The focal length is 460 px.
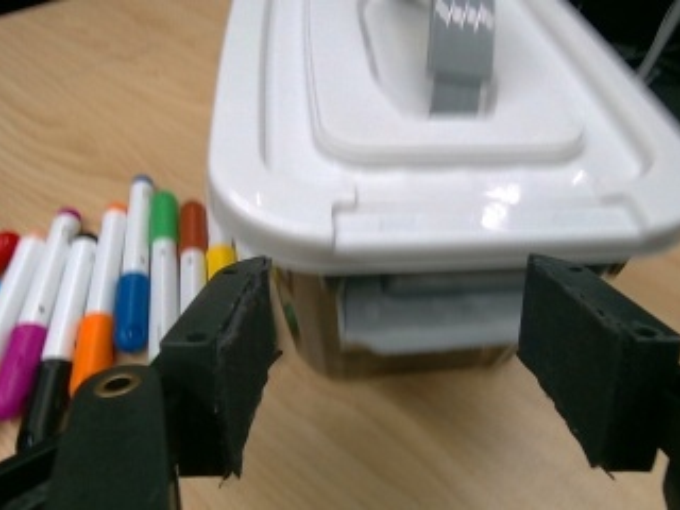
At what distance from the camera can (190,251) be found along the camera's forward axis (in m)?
0.279

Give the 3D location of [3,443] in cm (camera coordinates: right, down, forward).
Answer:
(-15.6, 8.7, 21.9)

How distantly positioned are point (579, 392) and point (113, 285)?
0.249 m

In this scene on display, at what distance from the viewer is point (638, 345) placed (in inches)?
2.54

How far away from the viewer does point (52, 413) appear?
21.2 centimetres

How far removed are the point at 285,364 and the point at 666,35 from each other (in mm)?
1893

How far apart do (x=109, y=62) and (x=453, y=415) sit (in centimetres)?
43.5

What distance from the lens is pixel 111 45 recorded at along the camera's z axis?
46.4 cm

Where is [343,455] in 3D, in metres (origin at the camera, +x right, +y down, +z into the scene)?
(0.002, 0.095, 0.218)

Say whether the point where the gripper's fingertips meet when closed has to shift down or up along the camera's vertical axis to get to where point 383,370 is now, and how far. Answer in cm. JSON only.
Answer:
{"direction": "down", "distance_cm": 5.3}

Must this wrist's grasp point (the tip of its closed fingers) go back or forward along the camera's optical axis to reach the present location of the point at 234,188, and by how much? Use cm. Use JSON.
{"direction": "forward", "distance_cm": 3.1}

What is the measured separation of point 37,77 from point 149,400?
1.548ft

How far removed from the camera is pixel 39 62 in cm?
44.0

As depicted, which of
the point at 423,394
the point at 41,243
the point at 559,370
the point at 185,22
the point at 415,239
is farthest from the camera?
the point at 185,22

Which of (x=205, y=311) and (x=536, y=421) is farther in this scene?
(x=536, y=421)

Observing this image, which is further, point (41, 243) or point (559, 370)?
point (41, 243)

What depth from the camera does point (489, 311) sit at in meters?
0.182

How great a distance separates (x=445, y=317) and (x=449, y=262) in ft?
0.162

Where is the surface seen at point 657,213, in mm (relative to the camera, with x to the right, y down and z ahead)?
(100, -13, 140)

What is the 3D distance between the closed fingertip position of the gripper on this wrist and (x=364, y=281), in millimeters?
62

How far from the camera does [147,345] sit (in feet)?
0.791

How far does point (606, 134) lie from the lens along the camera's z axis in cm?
18.1

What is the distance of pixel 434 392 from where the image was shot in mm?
238

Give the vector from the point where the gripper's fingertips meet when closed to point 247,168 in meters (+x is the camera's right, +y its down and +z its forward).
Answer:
(-0.043, -0.034, 0.037)

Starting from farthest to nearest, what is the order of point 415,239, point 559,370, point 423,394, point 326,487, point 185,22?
point 185,22, point 423,394, point 326,487, point 415,239, point 559,370

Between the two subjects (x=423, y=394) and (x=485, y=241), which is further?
(x=423, y=394)

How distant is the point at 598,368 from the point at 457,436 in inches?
6.65
